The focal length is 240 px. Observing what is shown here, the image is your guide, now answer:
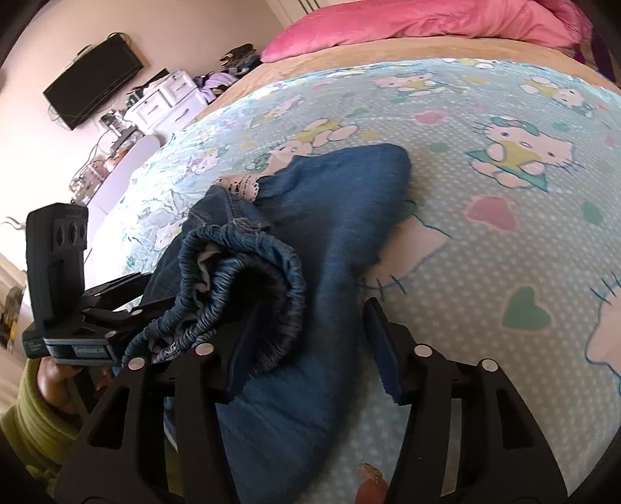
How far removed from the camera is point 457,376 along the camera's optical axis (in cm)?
6.1

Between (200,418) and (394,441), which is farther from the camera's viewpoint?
(394,441)

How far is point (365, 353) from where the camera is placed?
102mm

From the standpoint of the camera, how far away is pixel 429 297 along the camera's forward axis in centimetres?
10.3

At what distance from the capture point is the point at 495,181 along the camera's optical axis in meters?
0.120

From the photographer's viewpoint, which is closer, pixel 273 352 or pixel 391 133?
pixel 273 352

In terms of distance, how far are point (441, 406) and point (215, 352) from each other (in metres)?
0.073

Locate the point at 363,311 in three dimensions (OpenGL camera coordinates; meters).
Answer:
(0.025, -0.030, -0.106)

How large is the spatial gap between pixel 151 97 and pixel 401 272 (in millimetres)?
1879

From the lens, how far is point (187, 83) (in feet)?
4.295

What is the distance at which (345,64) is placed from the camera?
1.361ft

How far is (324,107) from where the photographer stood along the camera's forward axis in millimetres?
289

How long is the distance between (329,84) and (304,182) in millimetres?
302

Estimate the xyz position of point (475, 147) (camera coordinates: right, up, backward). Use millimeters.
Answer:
(130, 79, -143)

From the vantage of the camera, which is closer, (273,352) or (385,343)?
(385,343)

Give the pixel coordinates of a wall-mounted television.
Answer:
(92, 79)

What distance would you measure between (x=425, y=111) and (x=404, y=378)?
239 mm

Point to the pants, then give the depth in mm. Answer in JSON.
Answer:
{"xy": [342, 216], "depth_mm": 132}

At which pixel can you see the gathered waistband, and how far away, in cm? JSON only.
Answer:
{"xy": [248, 271], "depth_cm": 11.1}

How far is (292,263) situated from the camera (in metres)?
0.107

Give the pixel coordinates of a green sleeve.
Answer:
[27, 411]
